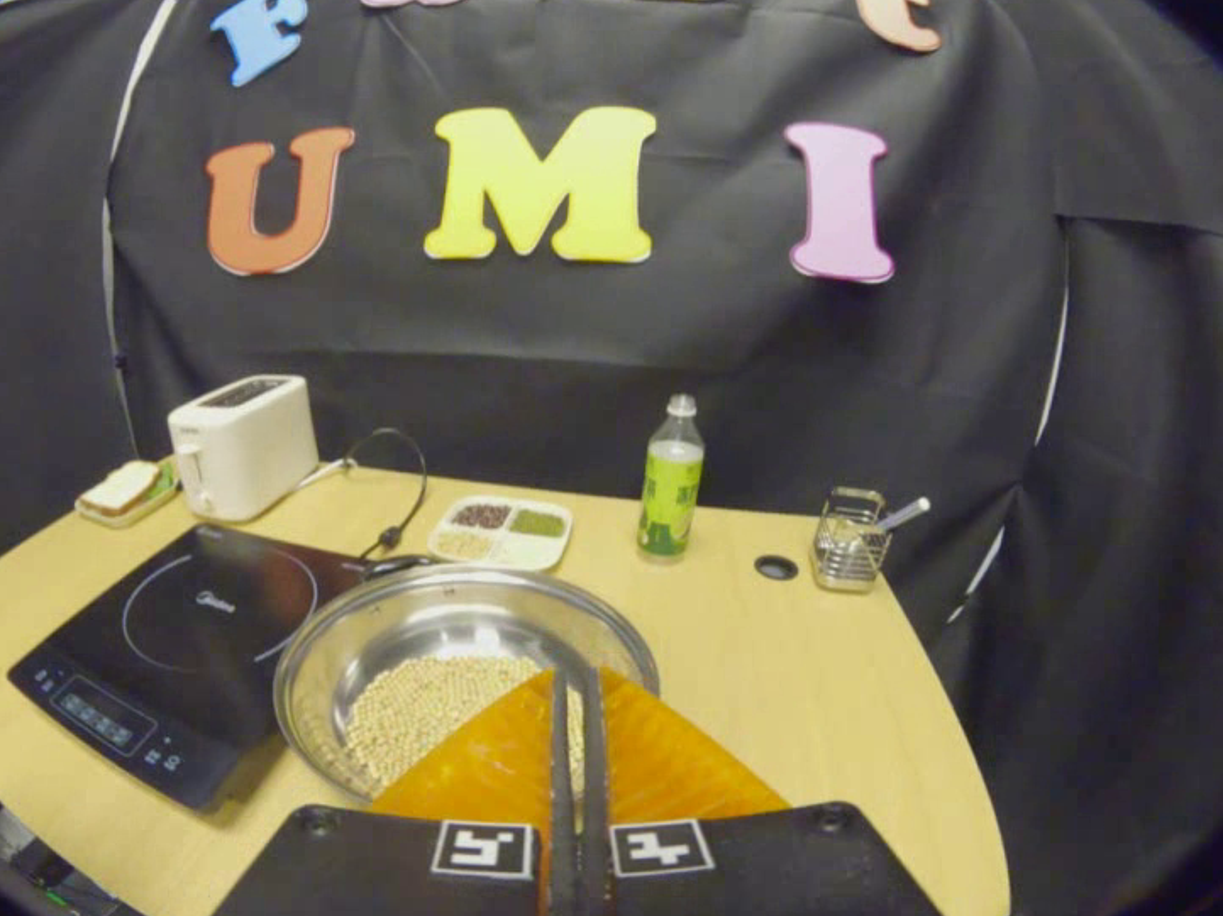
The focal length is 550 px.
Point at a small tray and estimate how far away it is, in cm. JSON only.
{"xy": [475, 537], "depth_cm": 64.2}
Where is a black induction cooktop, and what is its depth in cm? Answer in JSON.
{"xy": [151, 673], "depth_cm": 30.7}
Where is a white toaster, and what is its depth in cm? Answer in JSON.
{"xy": [243, 430], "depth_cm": 60.4}
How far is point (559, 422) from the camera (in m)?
0.89
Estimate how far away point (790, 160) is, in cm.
66.2
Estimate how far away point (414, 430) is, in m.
0.93
